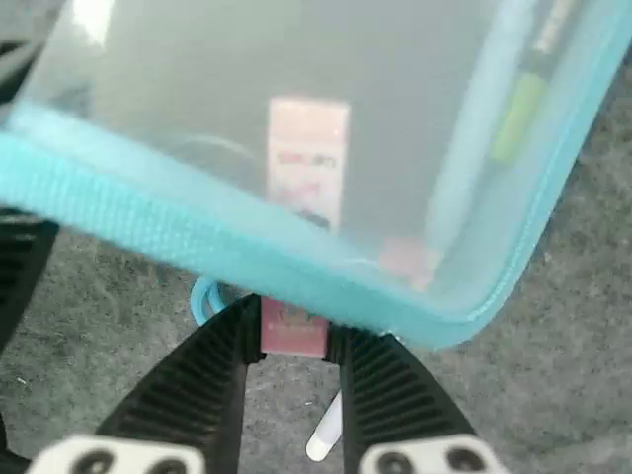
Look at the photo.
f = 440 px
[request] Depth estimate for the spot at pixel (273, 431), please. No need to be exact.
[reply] 23 centimeters
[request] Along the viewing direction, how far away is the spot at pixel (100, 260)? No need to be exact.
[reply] 19 centimeters
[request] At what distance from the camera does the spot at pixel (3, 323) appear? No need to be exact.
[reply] 9 centimeters
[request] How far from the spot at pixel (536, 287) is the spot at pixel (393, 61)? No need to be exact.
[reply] 12 centimeters
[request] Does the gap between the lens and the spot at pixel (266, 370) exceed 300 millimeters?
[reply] nope
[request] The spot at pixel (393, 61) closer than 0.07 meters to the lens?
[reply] nope
